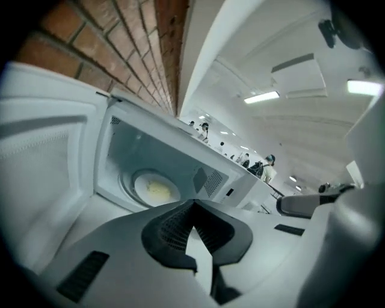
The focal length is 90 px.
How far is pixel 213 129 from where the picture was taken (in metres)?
3.73

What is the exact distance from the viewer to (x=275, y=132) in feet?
10.42

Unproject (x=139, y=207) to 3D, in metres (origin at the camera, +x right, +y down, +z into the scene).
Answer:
(-0.144, 0.141, 0.200)

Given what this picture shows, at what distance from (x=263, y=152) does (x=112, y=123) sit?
195.07 inches

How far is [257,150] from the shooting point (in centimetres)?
366.7

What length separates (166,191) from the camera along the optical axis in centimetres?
29.2

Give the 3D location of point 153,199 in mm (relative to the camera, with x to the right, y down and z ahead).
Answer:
(-117, 133, 239)

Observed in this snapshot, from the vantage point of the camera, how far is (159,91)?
0.59 metres

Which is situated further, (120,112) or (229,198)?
(229,198)

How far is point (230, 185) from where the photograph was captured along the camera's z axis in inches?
8.17

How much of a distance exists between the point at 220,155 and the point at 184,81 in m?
0.91

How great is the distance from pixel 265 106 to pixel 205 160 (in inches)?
135.53

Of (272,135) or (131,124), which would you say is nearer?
(131,124)

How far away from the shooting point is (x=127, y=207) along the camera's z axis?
0.629 ft

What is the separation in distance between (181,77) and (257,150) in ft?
14.08

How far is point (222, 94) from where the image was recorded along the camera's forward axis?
2.94m

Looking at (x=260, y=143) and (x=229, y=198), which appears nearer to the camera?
(x=229, y=198)
